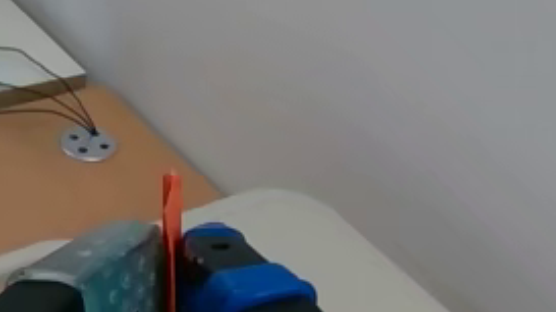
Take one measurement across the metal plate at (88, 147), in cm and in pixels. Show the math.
Real size: about 7.4 cm
Edges: (61, 140), (117, 150)
Apparent size = sqrt((117 - 61)^2 + (150 - 140)^2) = 57 px
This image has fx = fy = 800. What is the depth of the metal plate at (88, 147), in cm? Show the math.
Distance = focal length * real size / apparent size = 800 * 7.4 / 57 = 103.9 cm
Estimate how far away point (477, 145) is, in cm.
72.1
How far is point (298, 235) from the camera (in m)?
0.652
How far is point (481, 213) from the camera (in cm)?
74.2
